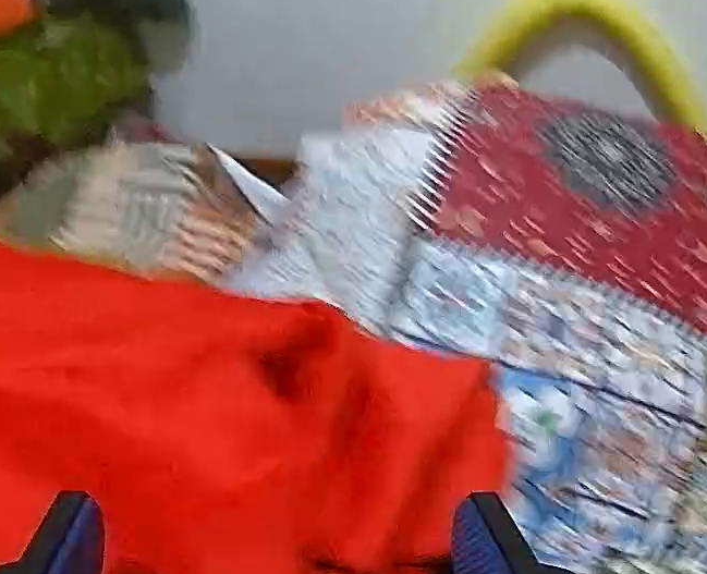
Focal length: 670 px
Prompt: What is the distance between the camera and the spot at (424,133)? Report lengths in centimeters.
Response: 46.9 centimeters.

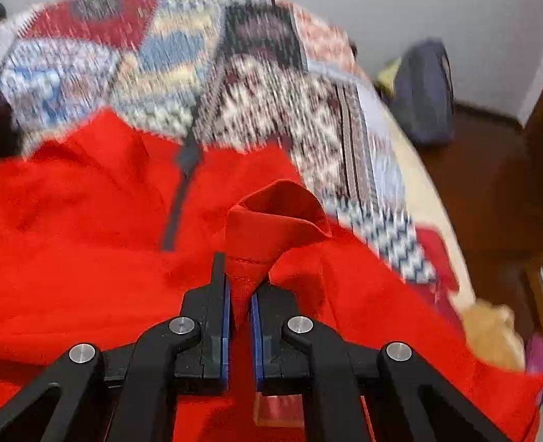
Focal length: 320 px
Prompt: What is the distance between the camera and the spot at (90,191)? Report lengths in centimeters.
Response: 23.3 centimeters.

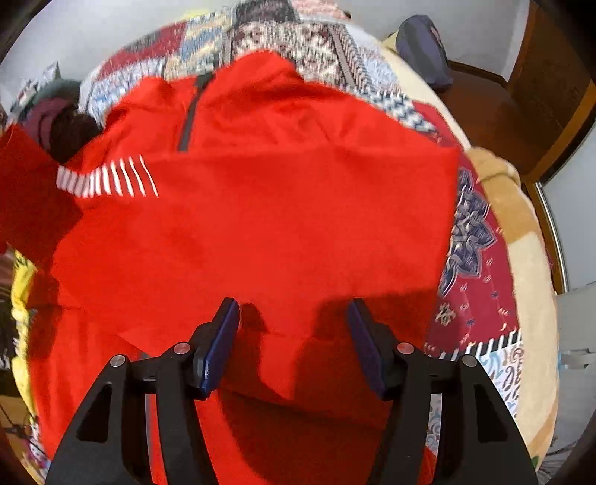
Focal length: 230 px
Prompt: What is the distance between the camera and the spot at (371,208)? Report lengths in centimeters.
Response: 12.3 centimeters.

